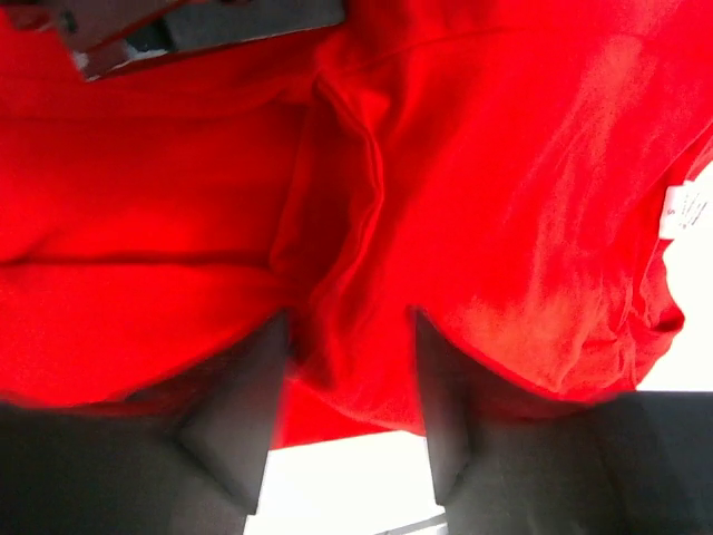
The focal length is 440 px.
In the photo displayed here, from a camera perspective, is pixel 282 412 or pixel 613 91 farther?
pixel 282 412

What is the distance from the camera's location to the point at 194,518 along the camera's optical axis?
7.5 cm

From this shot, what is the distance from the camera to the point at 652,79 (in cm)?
18.3

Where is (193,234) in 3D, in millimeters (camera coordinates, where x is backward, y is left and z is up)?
(-156, 62, 11)

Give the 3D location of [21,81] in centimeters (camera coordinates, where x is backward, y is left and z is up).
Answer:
(-12.1, 9.6, 5.1)

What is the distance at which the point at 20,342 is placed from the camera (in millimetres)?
151

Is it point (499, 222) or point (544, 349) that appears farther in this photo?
point (544, 349)

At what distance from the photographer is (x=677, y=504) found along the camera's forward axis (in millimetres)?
29

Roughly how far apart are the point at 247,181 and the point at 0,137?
7.1cm

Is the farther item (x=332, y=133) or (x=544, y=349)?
(x=544, y=349)

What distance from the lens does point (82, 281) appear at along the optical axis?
151mm

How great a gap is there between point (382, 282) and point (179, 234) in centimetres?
7.4

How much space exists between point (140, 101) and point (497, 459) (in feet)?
0.453

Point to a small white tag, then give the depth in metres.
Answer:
(685, 210), 0.212 metres

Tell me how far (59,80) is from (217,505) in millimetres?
122

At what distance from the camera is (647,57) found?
17.8 cm

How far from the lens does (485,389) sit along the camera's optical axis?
8.2 centimetres

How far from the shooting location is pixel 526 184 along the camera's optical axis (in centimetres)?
17.4
